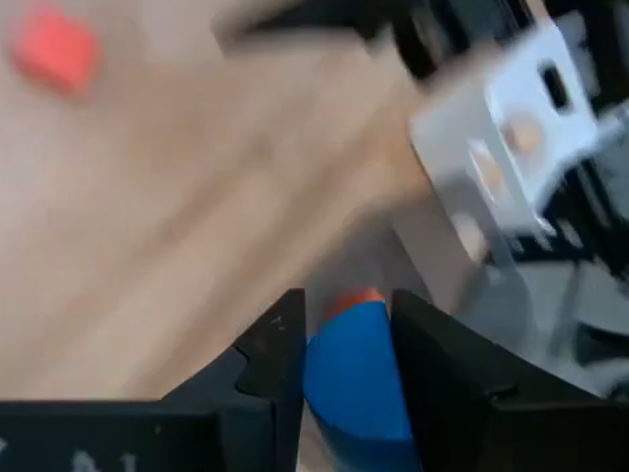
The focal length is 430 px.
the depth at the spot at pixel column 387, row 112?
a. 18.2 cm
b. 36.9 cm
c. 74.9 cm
b
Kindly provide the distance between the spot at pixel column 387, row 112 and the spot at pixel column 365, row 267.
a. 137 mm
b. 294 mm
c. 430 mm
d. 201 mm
a
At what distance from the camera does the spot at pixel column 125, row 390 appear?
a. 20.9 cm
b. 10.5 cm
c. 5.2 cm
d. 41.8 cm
a
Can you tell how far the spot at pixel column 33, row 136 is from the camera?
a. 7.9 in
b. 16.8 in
a
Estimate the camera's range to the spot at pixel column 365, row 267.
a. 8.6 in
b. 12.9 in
b
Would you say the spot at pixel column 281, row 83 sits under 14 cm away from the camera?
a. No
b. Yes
a
